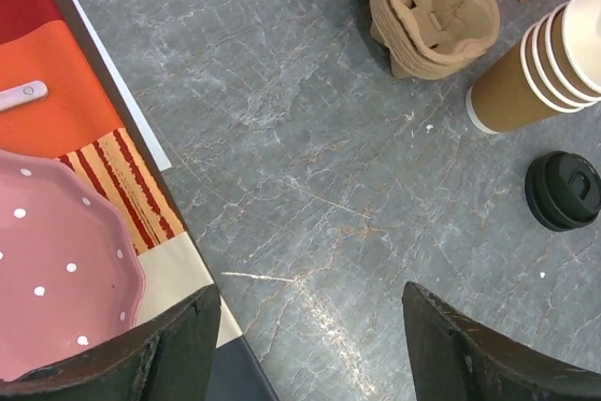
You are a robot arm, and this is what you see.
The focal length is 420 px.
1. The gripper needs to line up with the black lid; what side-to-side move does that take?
Right by 266 millimetres.
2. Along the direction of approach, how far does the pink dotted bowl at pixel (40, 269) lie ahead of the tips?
88 millimetres.
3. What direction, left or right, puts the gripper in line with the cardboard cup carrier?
Right.
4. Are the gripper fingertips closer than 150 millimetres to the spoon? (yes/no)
No.
